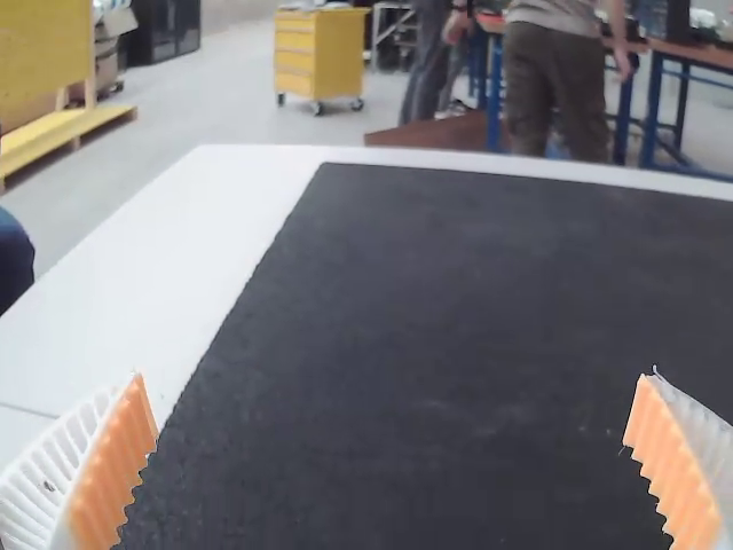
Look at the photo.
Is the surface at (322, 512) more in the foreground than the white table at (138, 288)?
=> yes
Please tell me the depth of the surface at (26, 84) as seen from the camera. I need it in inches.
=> I'd say 146.3 inches.
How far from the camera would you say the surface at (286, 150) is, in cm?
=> About 103.9 centimeters from the camera.
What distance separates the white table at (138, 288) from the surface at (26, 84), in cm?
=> That's roughly 427.3 centimeters.
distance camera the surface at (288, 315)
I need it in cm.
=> About 54.5 centimeters.
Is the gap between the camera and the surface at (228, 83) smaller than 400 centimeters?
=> no
